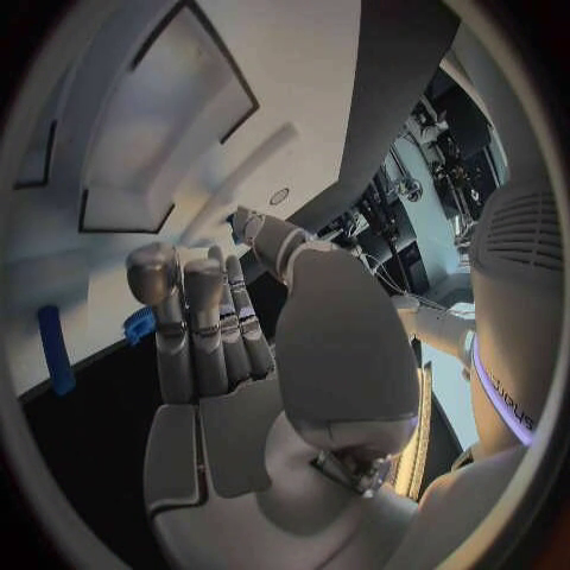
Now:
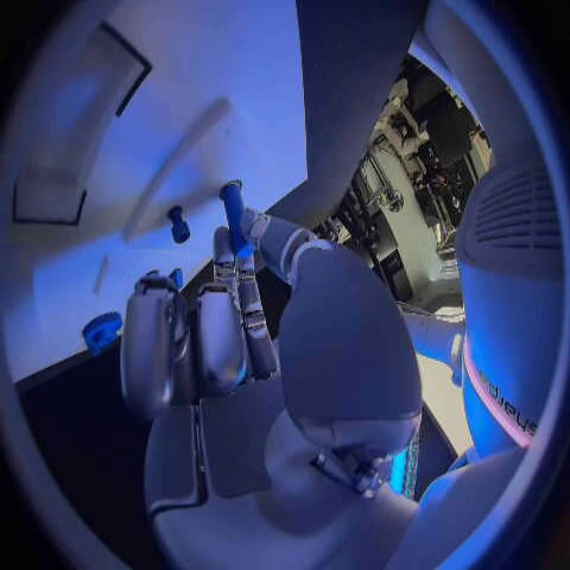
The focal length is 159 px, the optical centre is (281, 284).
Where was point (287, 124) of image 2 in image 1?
[332, 139]
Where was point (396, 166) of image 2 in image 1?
[414, 154]
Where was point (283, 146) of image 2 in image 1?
[325, 157]
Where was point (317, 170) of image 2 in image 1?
[347, 171]
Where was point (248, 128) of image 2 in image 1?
[302, 146]
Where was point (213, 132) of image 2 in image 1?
[276, 150]
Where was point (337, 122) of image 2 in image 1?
[370, 133]
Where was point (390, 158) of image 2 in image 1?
[408, 145]
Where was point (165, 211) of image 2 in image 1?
[225, 216]
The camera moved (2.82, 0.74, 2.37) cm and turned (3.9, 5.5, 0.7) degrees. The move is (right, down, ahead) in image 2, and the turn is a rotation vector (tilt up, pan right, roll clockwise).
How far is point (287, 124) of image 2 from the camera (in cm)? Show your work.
Same point in image 1: (332, 139)
Lens distortion: too large to triangulate
Depth by eye ≈ 10.5 cm
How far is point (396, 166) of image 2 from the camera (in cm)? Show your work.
Same point in image 1: (414, 154)
Lens distortion: too large to triangulate
Depth by eye ≈ 202.3 cm
